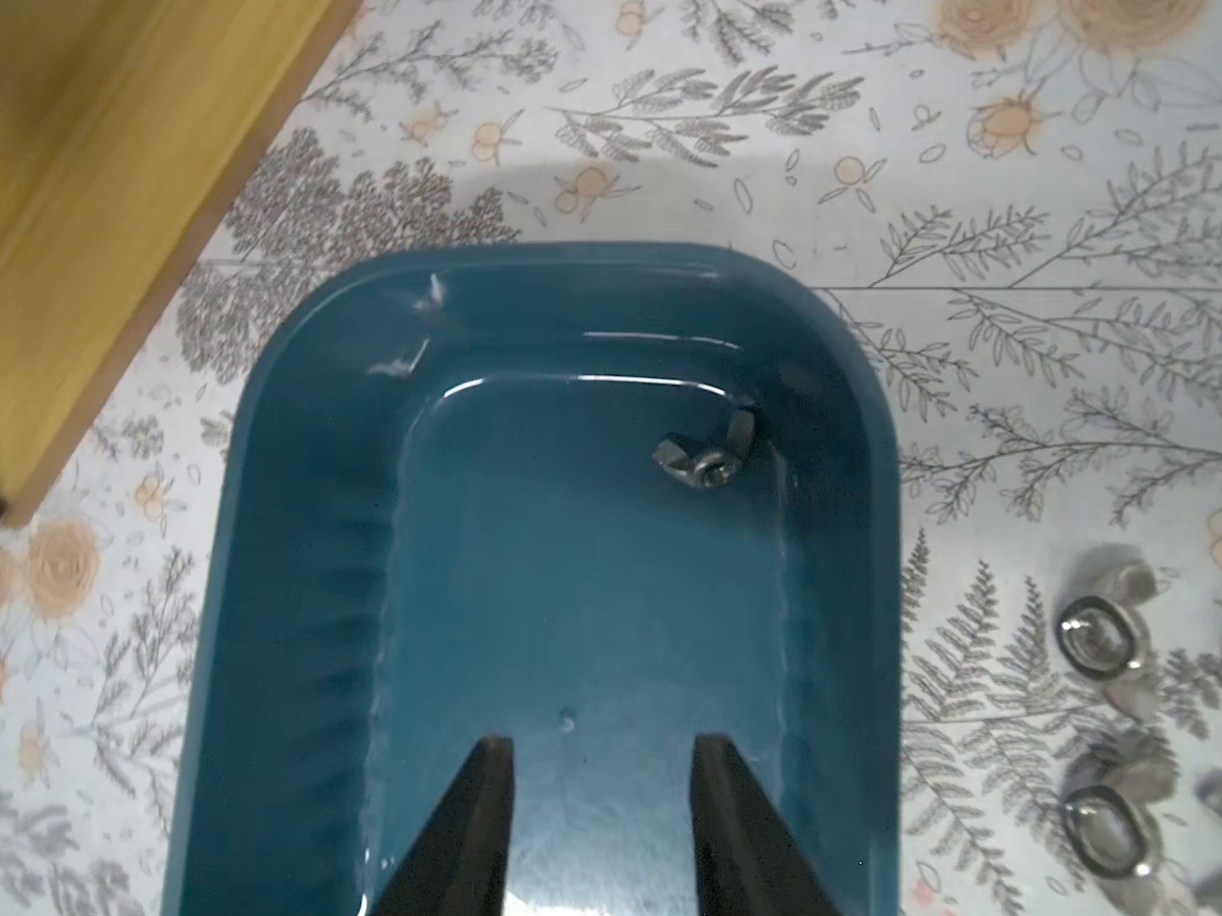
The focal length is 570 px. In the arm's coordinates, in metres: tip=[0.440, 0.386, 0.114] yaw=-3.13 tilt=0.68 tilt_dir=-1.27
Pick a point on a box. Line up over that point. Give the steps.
Box: at (287, 639)
Going straight down, the gripper lands at: (667, 672)
Gap right in the picture ≈ -0.106 m
Gap up in the picture ≈ 0.011 m
Picture right, in the arm's axes = (cos(yaw), sin(yaw)) = (cos(-3.13), sin(-3.13)) = (-1.000, -0.012)
Picture up, in the arm's axes = (-sin(yaw), cos(yaw)) = (0.012, -1.000)
Move = gap right × picture right + gap up × picture up = -0.106 × (-1.000, -0.012) + 0.011 × (0.012, -1.000) = (0.106, -0.010) m
Target = tip + move = (0.440, 0.386) + (0.106, -0.010) = (0.546, 0.376) m
Length of the move = √(0.106² + (-0.010)²) = 0.106 m
Lined up before the move (within 0.02 m)? 0.106 ≥ 0.02, so no
